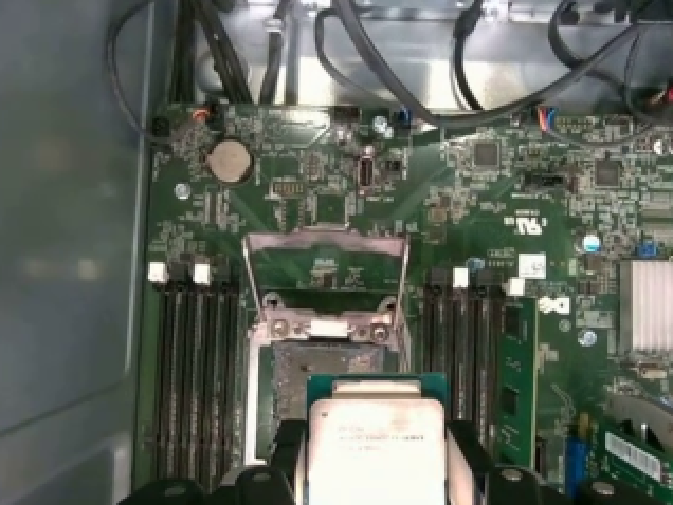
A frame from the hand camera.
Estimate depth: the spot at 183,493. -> 0.103 meters
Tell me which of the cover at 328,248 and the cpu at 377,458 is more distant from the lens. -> The cover
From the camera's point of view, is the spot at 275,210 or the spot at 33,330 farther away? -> The spot at 275,210
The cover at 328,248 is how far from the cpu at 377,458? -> 0.105 meters
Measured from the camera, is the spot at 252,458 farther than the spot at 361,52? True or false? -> True
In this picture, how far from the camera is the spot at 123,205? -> 0.217 meters
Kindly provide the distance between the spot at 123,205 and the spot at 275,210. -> 0.068 meters
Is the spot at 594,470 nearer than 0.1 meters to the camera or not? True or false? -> False
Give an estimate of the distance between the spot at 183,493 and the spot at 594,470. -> 0.175 meters
